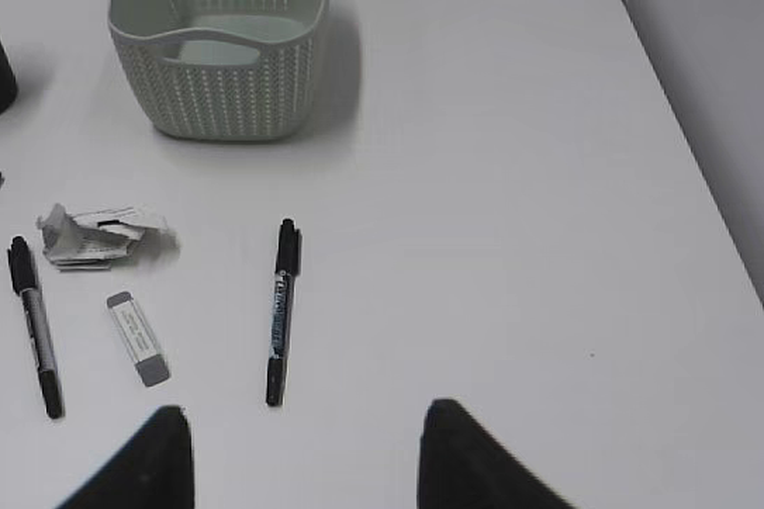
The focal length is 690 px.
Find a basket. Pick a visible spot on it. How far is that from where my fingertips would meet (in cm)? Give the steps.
Where the fingertips would meet: pixel (310, 456), depth ≈ 12.1 cm
Basket: pixel (218, 69), depth ≈ 45.4 cm
Ahead = object depth - fingertip depth = 45.4 - 12.1 = 33.3 cm
Right of the fingertips ≈ -6.3 cm
Down from the fingertips ≈ -18.4 cm
Straight-line distance = √(ahead² + right² + down²) = √(33.3² + (-6.3)² + (-18.4)²) = 38.6 cm
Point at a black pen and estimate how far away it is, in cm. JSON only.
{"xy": [290, 238], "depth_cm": 44.6}
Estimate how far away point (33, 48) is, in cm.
59.4
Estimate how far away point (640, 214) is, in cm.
47.0
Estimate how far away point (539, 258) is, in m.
0.446
